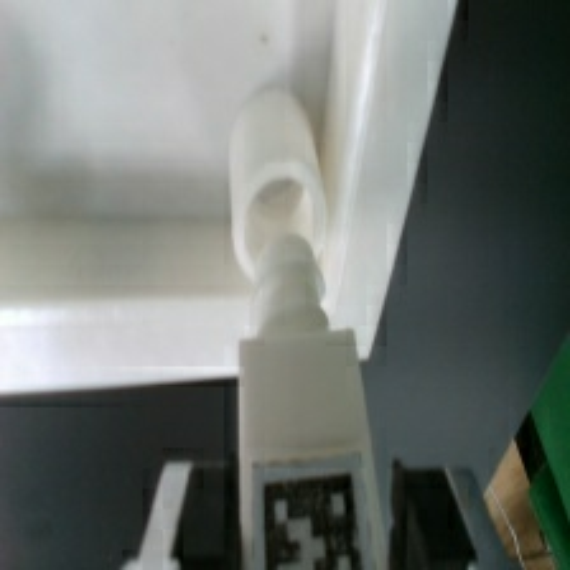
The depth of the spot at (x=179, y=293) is 14.6 cm.
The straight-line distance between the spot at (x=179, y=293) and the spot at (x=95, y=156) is 4.1 cm.
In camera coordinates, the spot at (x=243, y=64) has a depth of 13.9 cm.
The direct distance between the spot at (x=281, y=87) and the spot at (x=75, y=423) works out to 14.9 cm.
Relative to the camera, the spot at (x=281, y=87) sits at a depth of 14.5 cm.
